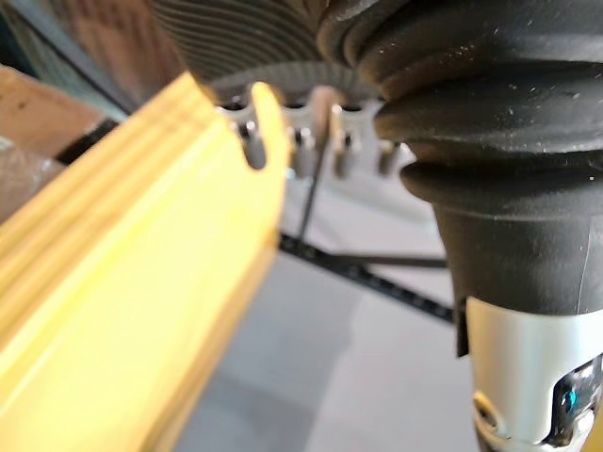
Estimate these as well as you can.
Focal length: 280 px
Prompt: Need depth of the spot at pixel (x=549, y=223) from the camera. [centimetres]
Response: 4.8

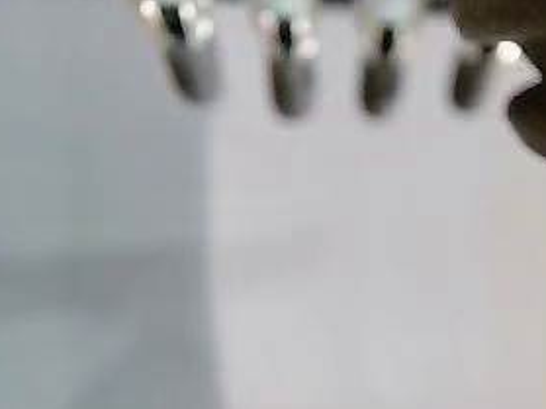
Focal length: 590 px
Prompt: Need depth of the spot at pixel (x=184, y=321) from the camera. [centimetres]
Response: 81.8

